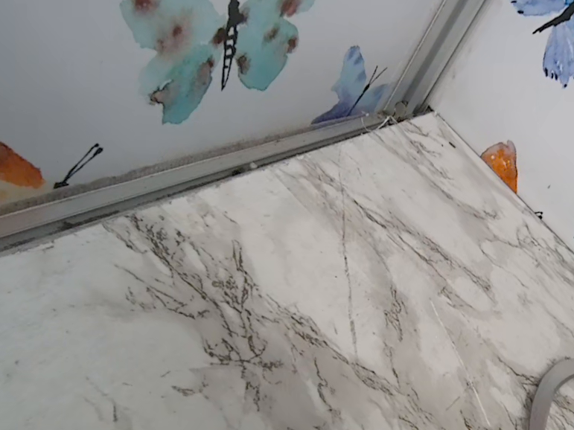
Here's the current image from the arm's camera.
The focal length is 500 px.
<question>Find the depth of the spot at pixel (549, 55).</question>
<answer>Approximately 47.8 cm.</answer>
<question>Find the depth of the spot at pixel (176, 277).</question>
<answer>Approximately 27.9 cm.</answer>
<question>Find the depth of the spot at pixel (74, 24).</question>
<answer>Approximately 30.1 cm.</answer>
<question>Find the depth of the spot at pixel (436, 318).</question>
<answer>Approximately 32.5 cm.</answer>
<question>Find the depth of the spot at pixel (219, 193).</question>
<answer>Approximately 33.2 cm.</answer>
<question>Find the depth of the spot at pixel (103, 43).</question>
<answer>Approximately 31.8 cm.</answer>
